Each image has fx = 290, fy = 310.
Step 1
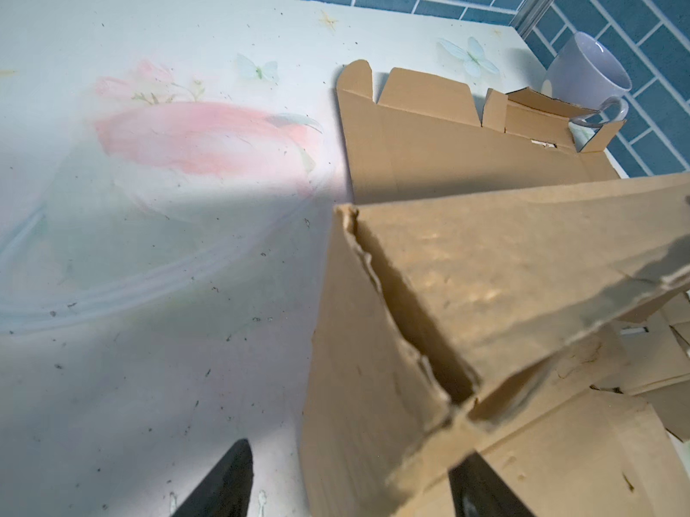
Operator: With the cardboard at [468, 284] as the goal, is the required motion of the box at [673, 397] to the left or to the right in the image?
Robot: left
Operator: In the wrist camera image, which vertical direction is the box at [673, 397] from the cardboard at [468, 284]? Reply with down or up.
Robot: down
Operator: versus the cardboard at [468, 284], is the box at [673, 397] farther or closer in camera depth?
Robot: farther
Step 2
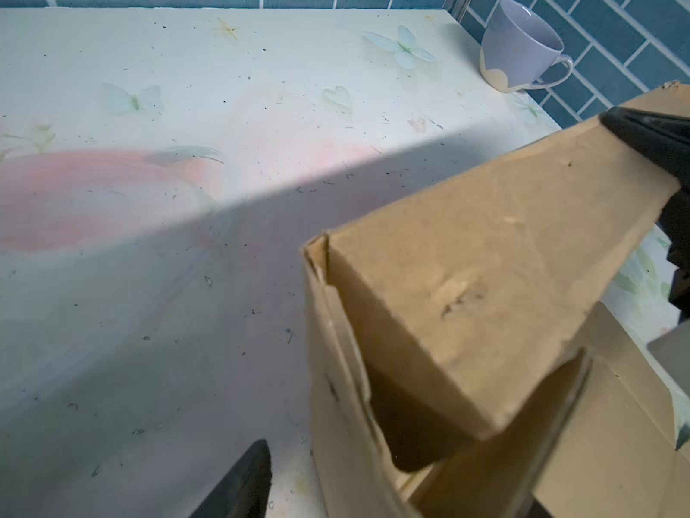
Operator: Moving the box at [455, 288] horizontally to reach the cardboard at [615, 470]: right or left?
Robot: right
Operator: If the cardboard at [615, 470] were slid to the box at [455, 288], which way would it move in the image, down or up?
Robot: up
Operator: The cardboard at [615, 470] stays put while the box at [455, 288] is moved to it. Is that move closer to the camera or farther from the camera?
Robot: farther
